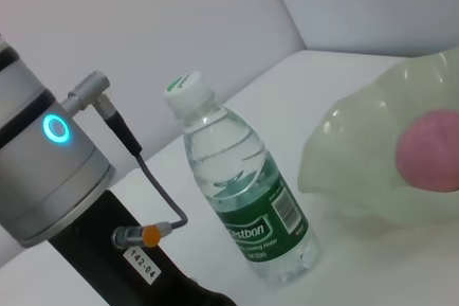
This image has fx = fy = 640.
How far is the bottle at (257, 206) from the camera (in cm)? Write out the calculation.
Real size ~ 17.9 cm
Endpoints: (176, 79), (301, 275)
Size in the image = sqrt((301 - 176)**2 + (275 - 79)**2) = 232 px
Depth = focal length * real size / size in the image = 640 * 17.9 / 232 = 49.4 cm
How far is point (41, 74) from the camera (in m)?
0.83
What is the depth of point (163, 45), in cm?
87.4
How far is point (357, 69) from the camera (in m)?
0.78
